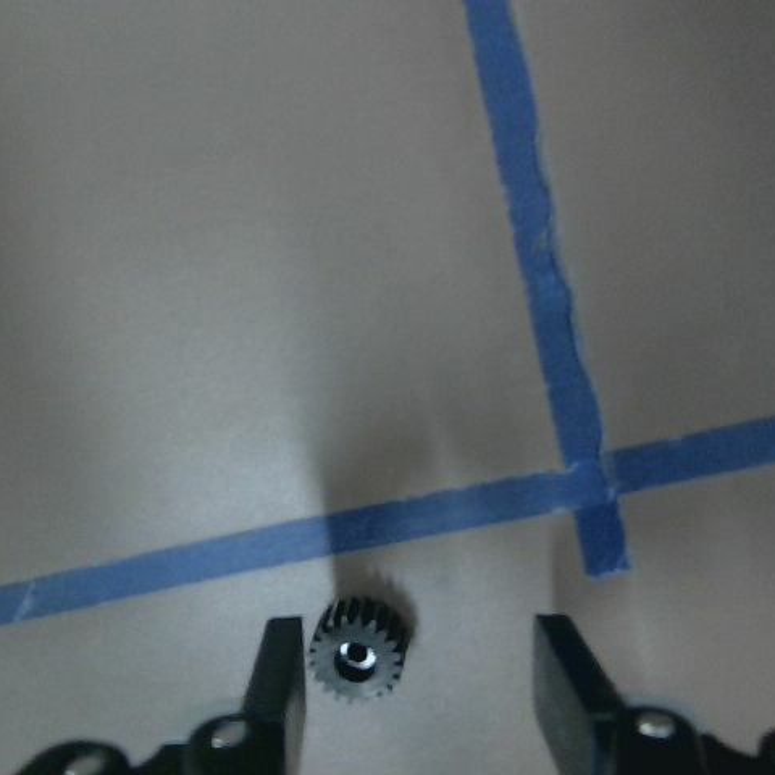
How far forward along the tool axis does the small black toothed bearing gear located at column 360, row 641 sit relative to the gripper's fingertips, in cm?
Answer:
0.8
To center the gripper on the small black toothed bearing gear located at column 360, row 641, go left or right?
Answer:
left
